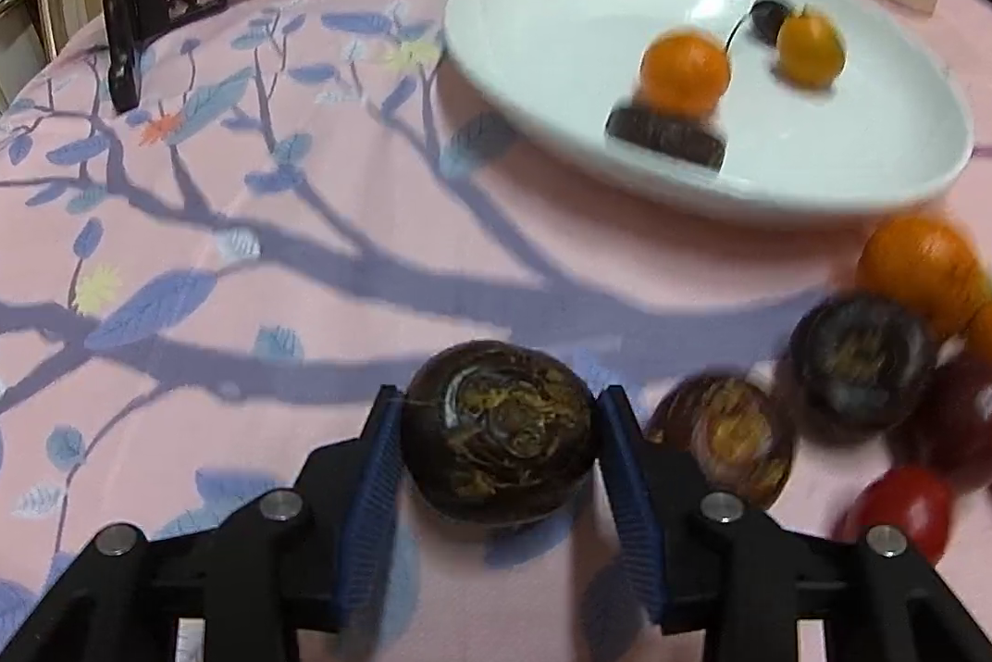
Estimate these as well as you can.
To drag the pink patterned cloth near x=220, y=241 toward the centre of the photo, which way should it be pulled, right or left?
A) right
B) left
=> A) right
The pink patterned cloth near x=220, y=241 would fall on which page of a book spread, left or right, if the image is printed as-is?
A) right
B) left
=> B) left
